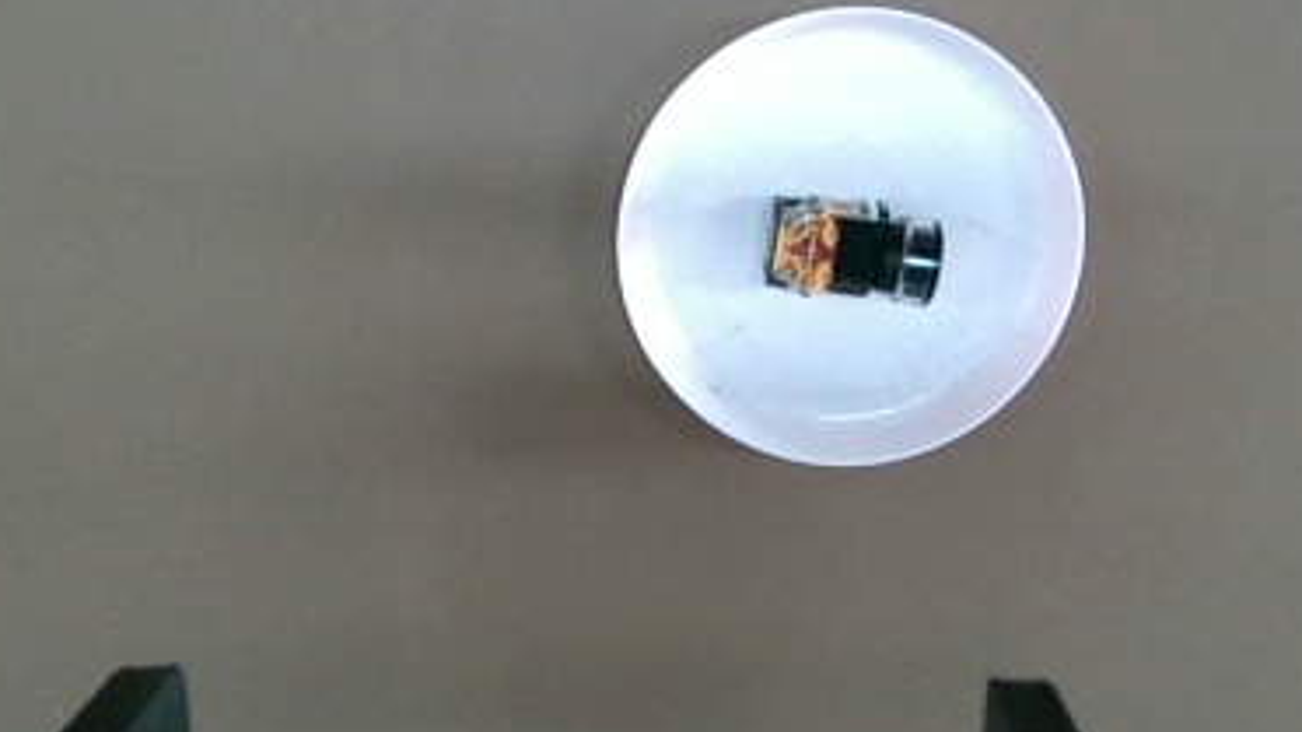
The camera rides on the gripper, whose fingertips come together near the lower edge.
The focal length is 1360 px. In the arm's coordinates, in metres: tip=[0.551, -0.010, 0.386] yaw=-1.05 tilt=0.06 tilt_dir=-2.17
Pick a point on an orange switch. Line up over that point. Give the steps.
Orange switch: at (852, 257)
Going straight down, the gripper lands at: (626, 215)
Offset right in the image ~ 0.086 m
Offset up in the image ~ -0.016 m
Image right, in the arm's axes = (cos(yaw), sin(yaw)) = (cos(-1.05), sin(-1.05)) = (0.498, -0.867)
Image up, in the arm's axes = (-sin(yaw), cos(yaw)) = (0.867, 0.498)
Move = offset right * image right + offset up * image up = 0.086 * (0.498, -0.867) + (-0.016) * (0.867, 0.498) = (0.029, -0.083) m
Goal = tip + move = (0.551, -0.010) + (0.029, -0.083) = (0.580, -0.093) m
Length of the move = sqrt(0.029**2 + (-0.083)**2) = 0.088 m
Lined up to begin with (within 0.02 m)? 0.088 >= 0.02, so no
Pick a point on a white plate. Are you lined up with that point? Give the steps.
White plate: at (750, 369)
Going straight down, the gripper lands at: (626, 215)
Offset right in the image ~ 0.049 m
Offset up in the image ~ -0.067 m
Image right, in the arm's axes = (cos(yaw), sin(yaw)) = (cos(-1.05), sin(-1.05)) = (0.498, -0.867)
Image up, in the arm's axes = (-sin(yaw), cos(yaw)) = (0.867, 0.498)
Move = offset right * image right + offset up * image up = 0.049 * (0.498, -0.867) + (-0.067) * (0.867, 0.498) = (-0.034, -0.076) m
Goal = tip + move = (0.551, -0.010) + (-0.034, -0.076) = (0.517, -0.086) m
Length of the move = sqrt((-0.034)**2 + (-0.076)**2) = 0.083 m
Lined up (within 0.02 m)? 0.083 >= 0.02, so no
